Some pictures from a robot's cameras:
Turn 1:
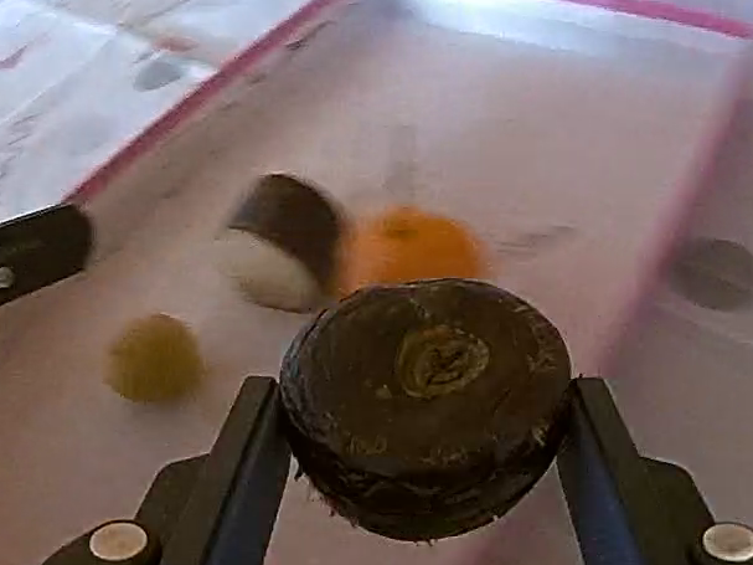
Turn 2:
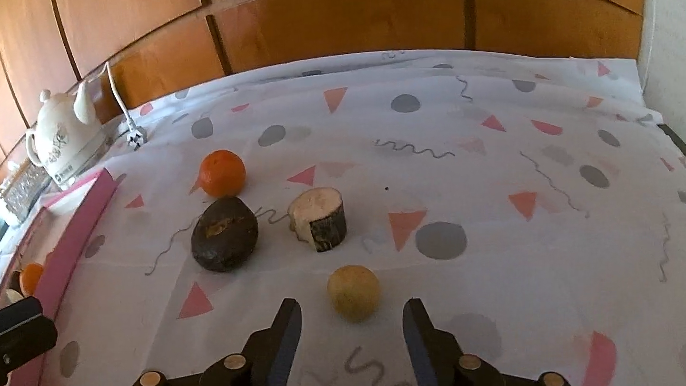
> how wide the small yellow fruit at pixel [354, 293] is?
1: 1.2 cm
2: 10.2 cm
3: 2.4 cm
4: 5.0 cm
3
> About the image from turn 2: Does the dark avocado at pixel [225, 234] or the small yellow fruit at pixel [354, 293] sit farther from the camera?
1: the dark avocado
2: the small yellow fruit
1
